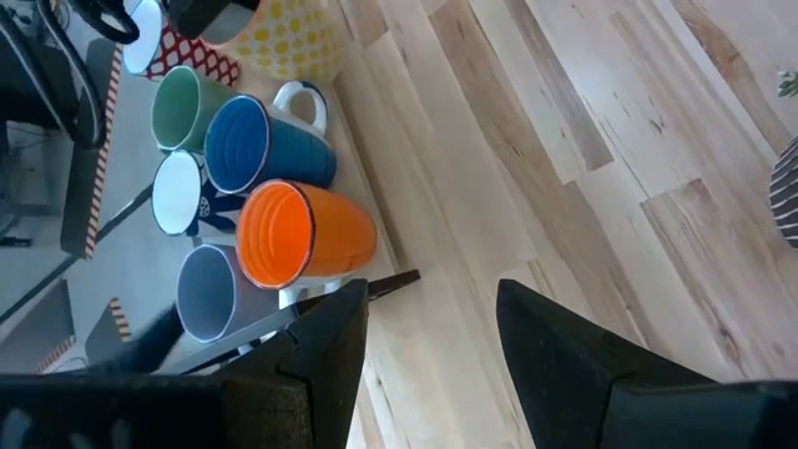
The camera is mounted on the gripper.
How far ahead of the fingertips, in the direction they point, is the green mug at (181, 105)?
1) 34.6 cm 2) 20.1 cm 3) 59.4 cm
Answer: 1)
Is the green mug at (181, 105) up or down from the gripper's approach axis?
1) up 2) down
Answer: 1)
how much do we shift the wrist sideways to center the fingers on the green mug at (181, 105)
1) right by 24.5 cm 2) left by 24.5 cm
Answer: 2)
